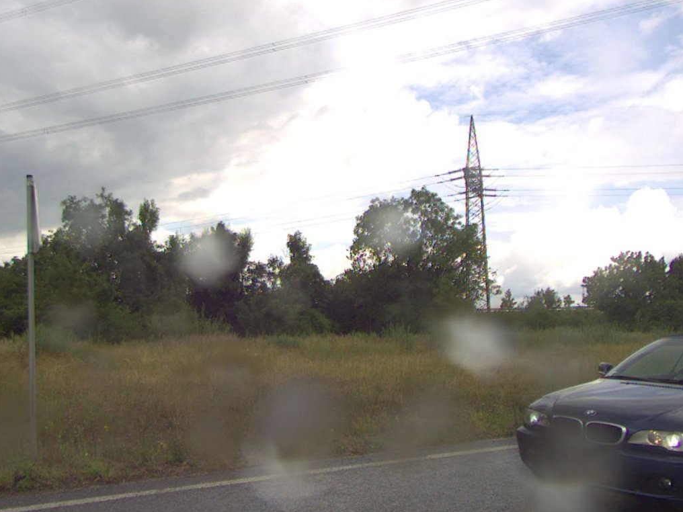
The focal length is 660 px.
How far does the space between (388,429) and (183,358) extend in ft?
41.3

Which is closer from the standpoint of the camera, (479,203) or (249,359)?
(249,359)

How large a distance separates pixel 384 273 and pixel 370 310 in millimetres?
3581

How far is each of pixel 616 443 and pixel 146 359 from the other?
16.8m

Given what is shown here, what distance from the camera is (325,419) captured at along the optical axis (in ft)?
30.8

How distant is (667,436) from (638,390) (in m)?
0.47

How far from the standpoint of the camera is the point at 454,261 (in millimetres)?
58025

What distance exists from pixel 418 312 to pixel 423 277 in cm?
327

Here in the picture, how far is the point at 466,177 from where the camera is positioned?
3121 inches

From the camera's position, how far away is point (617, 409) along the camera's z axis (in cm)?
592

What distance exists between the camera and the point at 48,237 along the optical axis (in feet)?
151

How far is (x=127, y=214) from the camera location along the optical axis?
42.8 m

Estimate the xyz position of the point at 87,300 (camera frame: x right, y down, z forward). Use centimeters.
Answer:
(-1302, 215, 3238)

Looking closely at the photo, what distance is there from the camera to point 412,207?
60210 millimetres

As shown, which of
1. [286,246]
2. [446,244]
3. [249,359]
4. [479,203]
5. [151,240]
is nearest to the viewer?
[249,359]

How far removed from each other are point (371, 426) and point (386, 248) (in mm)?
50992

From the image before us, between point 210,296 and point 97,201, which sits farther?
point 210,296

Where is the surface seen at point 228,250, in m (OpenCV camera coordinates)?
(-8.49, -0.43, 49.38)

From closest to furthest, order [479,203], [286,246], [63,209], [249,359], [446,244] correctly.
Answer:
[249,359]
[63,209]
[286,246]
[446,244]
[479,203]

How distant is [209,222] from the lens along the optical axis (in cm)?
5014

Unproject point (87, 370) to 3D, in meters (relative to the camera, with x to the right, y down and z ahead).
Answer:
(-7.43, 3.21, 18.40)

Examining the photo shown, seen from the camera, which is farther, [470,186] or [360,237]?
[470,186]

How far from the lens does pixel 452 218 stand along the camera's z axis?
59.9 meters
